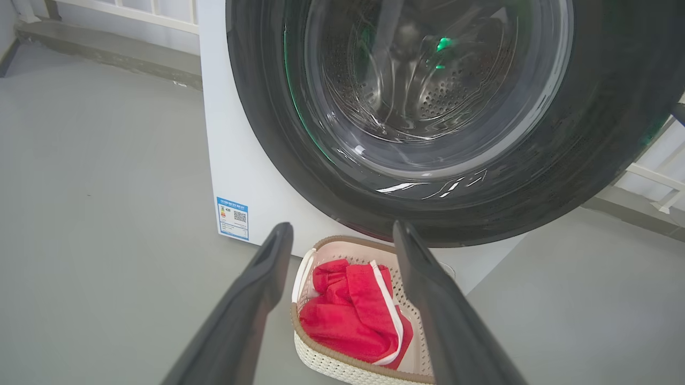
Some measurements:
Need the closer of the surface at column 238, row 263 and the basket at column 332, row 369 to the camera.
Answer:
the basket at column 332, row 369
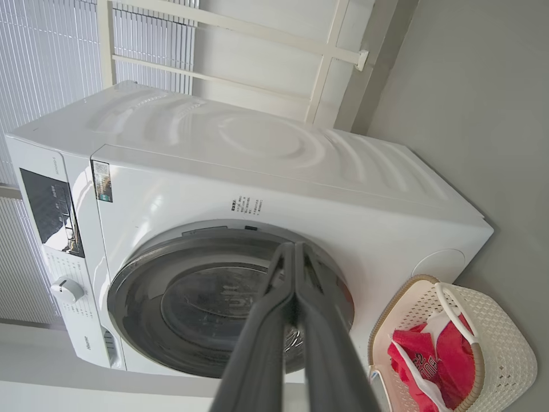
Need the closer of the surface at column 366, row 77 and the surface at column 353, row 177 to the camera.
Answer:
the surface at column 353, row 177
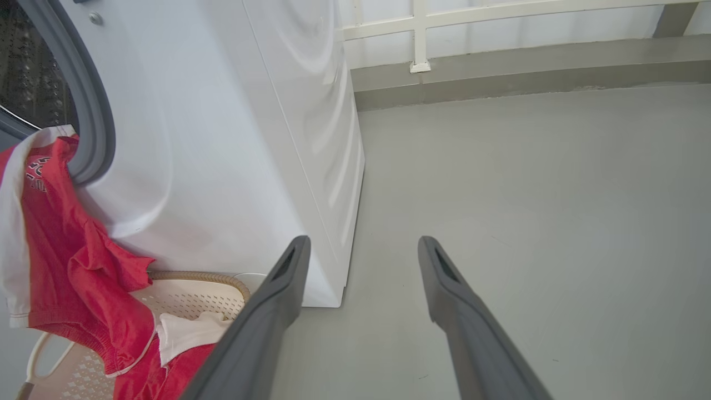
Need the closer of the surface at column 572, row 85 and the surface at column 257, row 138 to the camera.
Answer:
the surface at column 257, row 138
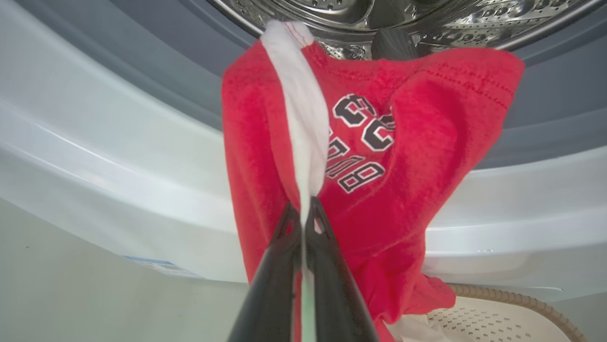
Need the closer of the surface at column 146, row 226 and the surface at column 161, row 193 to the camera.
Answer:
the surface at column 161, row 193
